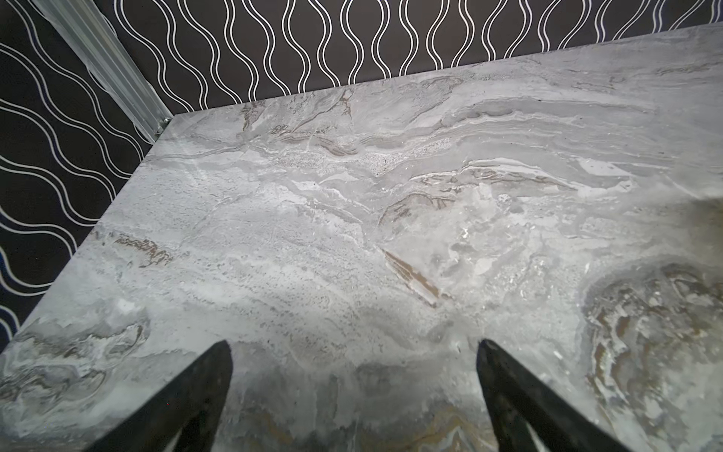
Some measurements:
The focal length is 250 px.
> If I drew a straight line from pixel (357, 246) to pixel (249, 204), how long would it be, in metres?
0.115
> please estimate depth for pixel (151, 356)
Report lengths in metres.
0.161
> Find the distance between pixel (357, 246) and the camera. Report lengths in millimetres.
193
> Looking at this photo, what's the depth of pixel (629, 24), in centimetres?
37.3
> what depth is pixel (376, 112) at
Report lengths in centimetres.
31.1
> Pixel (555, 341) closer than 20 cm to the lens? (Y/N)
Y
